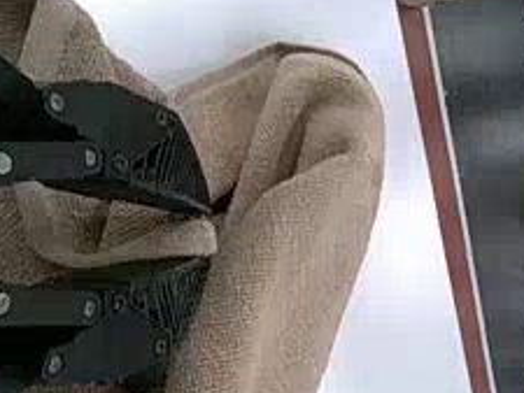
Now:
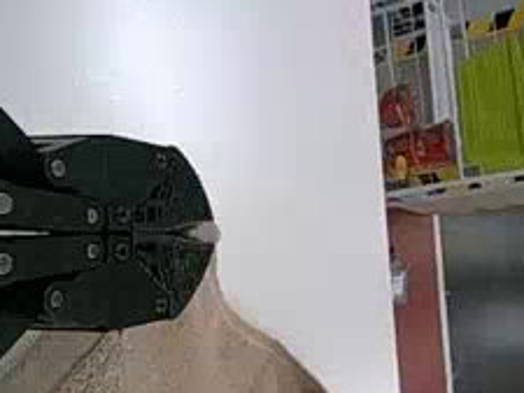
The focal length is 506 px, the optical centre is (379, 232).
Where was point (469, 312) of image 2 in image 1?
[469, 113]
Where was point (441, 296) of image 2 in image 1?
[440, 97]
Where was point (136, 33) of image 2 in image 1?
out of view
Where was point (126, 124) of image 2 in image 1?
out of view
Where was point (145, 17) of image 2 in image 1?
out of view
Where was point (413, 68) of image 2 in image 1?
out of view
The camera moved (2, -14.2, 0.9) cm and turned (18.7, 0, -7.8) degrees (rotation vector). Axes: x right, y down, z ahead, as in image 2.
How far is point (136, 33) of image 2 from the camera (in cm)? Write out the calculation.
In image 1: out of view, so can't triangulate
Depth by eye ≈ 28.3 cm
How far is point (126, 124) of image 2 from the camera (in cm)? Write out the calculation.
In image 1: out of view, so can't triangulate
Depth by eye ≈ 27.2 cm
